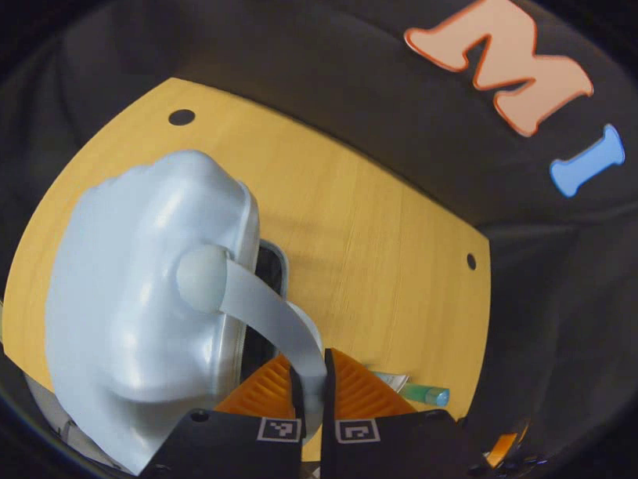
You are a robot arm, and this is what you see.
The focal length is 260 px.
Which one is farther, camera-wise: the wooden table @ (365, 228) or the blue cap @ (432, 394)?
the wooden table

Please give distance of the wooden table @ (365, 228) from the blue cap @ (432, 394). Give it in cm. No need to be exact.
roughly 37 centimetres

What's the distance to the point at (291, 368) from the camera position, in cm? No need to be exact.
roughly 10 centimetres

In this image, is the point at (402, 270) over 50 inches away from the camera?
nope

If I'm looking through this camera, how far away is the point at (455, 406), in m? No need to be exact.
roughly 0.47 metres

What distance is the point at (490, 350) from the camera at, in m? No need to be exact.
roughly 0.73 metres

